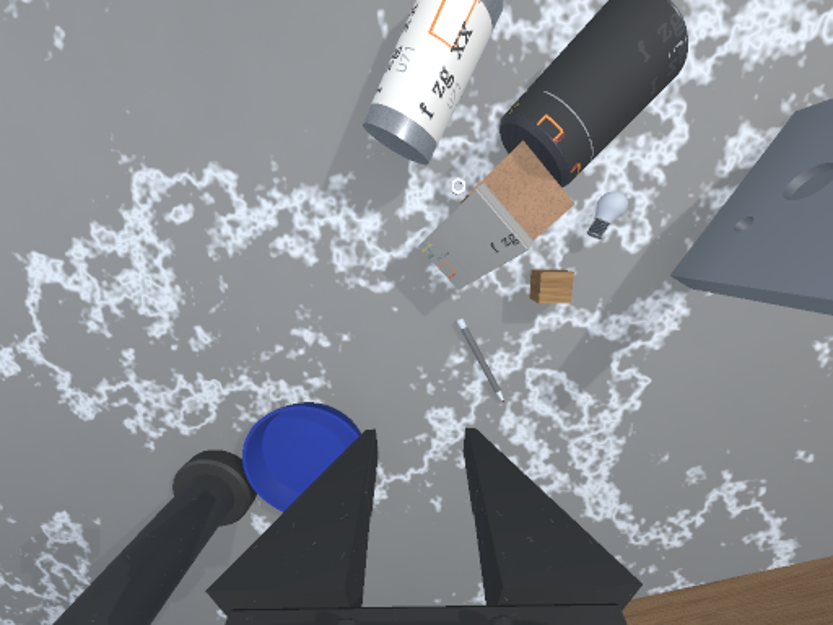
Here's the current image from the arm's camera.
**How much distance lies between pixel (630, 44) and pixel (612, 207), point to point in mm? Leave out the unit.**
112

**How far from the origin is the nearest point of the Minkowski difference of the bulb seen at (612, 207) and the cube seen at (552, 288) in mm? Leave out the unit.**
37

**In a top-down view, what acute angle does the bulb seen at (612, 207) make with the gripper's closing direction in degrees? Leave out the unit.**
64

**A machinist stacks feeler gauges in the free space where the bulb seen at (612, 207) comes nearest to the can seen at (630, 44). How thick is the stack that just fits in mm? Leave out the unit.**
38

